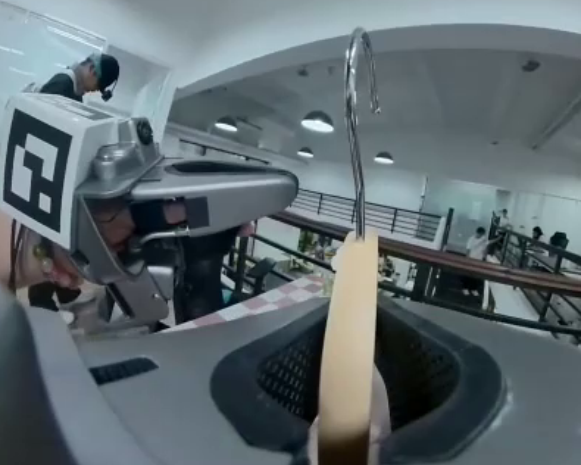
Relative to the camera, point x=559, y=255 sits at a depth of 1115 mm.
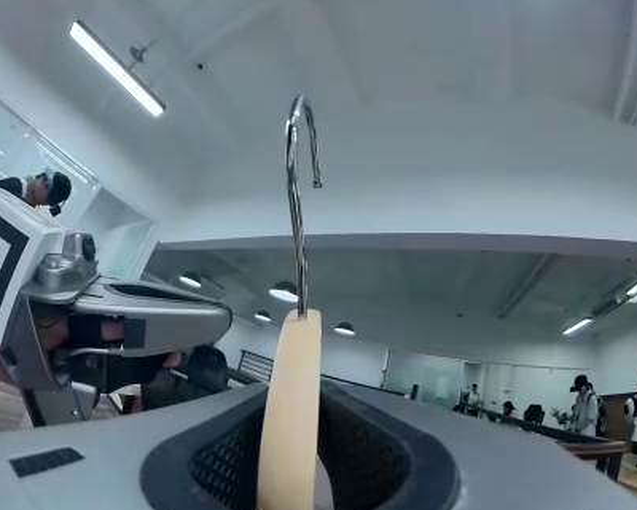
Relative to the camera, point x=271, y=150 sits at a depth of 2786 mm.
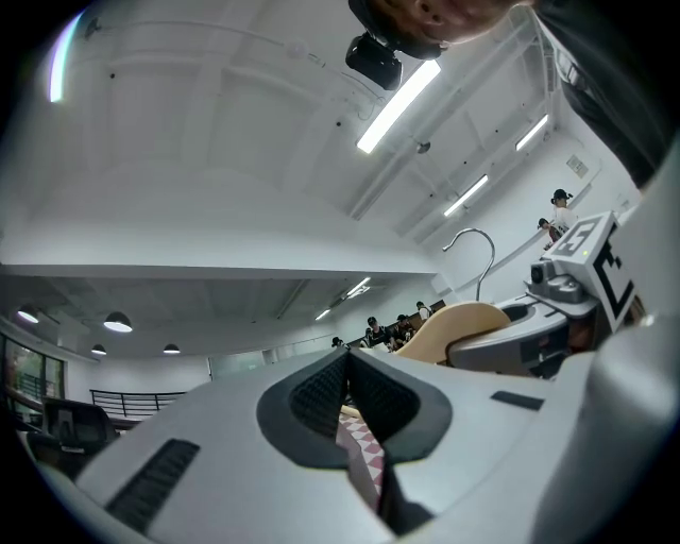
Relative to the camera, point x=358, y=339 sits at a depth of 5759 mm.
